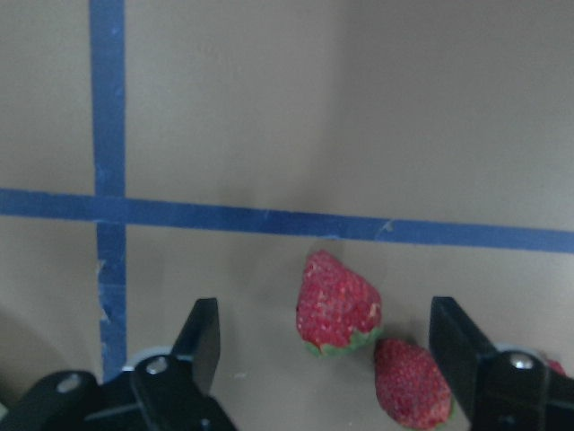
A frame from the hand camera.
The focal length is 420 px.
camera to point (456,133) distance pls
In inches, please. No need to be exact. 6 in
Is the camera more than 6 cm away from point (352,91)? yes
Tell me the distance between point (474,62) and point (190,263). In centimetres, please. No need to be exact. 12 cm
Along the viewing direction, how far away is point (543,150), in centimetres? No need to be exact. 15 cm
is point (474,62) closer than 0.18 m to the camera yes
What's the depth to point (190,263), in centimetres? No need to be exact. 15 cm
